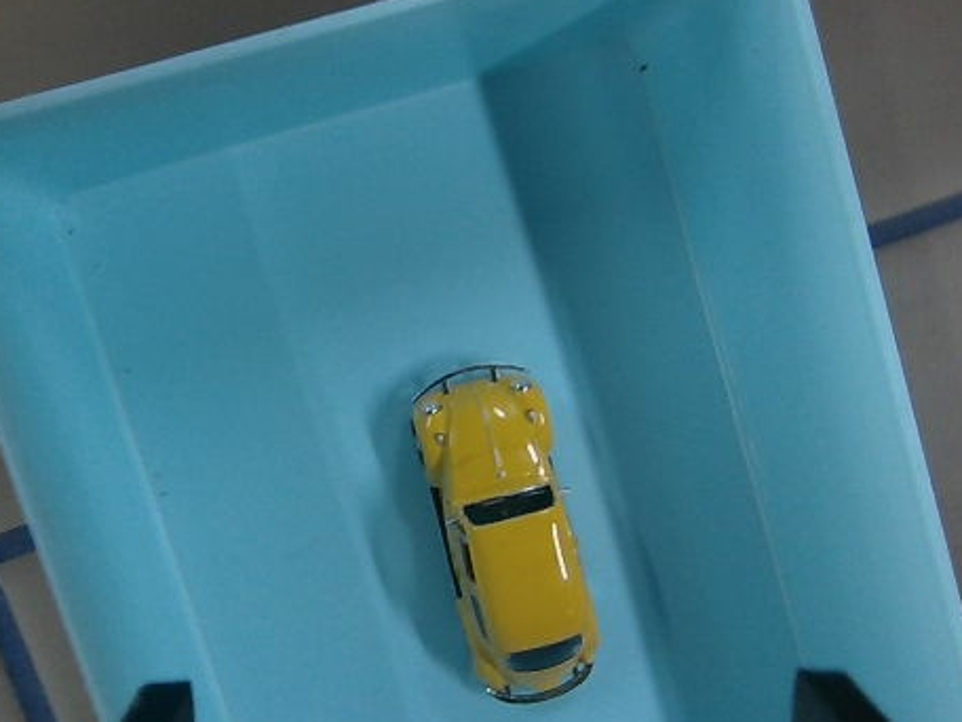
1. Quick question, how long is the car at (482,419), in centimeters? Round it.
12 centimeters or so.
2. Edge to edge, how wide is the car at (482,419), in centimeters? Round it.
About 4 centimeters across.
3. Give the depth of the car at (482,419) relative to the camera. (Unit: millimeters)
Around 333 millimeters.
